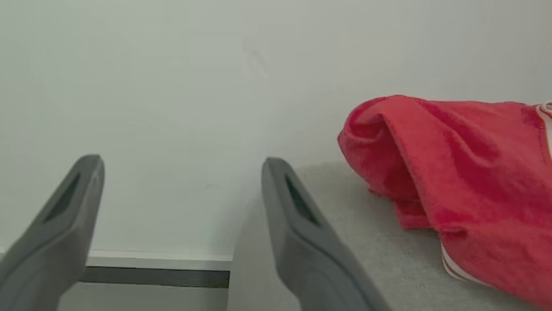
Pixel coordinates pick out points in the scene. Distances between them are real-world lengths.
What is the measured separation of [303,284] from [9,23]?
56.6 centimetres

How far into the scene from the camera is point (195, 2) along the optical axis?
509 millimetres

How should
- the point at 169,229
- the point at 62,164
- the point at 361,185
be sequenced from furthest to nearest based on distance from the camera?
the point at 169,229
the point at 62,164
the point at 361,185

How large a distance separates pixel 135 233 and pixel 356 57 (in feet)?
1.472

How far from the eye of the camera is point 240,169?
0.640 m

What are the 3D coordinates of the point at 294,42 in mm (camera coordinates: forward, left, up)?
(559, -23, 154)

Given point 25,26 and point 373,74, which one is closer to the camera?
point 25,26

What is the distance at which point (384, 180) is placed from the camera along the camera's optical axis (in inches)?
15.11

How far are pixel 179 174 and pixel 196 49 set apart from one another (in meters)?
0.202

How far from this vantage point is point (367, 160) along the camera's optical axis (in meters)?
0.378

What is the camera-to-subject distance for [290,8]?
53.7 centimetres

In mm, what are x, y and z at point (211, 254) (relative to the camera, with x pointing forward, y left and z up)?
(711, 116, -175)

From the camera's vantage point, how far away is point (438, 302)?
312mm

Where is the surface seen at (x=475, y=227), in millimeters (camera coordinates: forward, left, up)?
(310, -134, -49)

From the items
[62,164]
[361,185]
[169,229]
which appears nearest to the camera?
[361,185]

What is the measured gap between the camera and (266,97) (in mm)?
589

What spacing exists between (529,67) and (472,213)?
1.364 feet

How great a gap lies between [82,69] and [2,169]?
8.69 inches

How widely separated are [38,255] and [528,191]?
31.8cm

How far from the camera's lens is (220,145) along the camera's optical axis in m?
0.612

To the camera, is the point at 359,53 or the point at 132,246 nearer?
the point at 359,53

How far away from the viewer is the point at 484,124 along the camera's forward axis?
0.357 m
